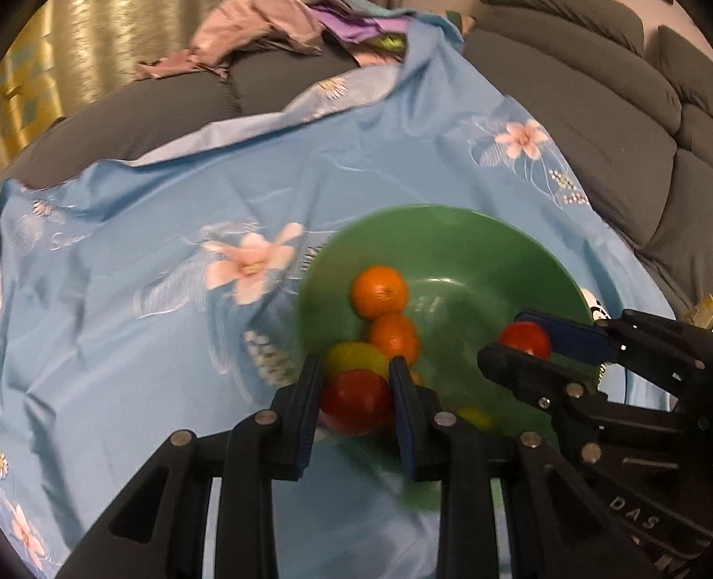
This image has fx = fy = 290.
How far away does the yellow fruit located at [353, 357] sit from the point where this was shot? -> 16.3 centimeters
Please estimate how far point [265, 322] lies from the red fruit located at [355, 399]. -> 12.6 centimeters
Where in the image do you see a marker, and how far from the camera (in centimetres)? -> I'd need a view that shows the marker, and this one doesn't.
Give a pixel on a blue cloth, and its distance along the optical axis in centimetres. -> [148, 211], 33.2 centimeters
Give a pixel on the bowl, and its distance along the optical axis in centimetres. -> [475, 258], 23.5 centimeters
